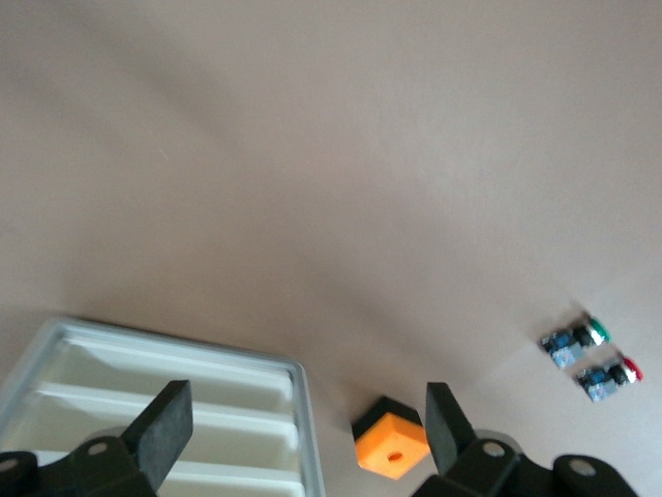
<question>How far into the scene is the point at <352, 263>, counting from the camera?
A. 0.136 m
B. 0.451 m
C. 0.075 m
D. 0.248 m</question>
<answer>B</answer>
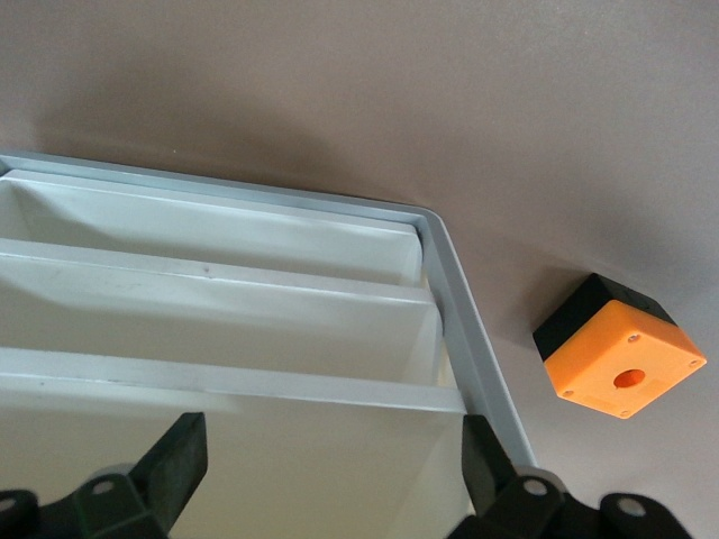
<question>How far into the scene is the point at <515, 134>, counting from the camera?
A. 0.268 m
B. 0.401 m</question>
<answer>A</answer>
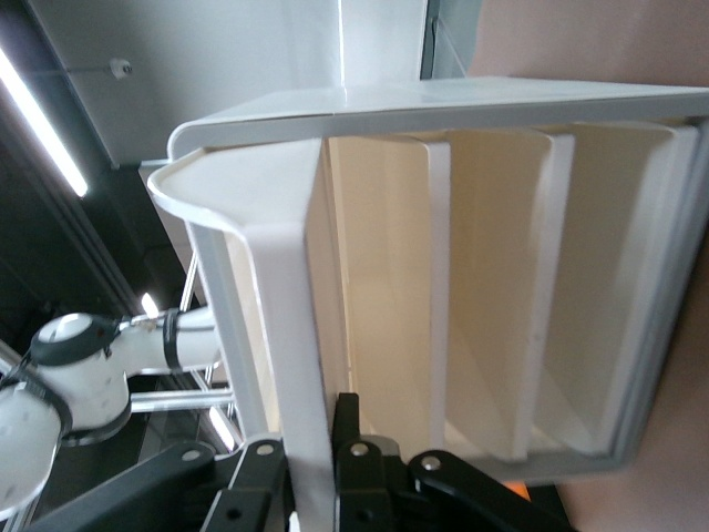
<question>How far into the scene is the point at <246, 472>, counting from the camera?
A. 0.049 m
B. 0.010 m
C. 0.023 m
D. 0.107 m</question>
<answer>D</answer>
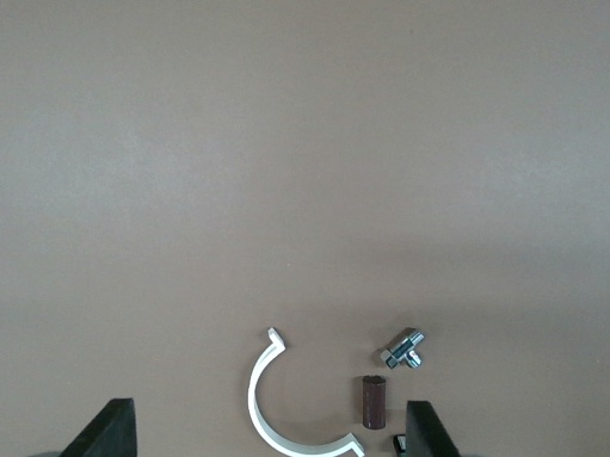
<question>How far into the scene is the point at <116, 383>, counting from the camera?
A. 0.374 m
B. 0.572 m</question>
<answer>B</answer>
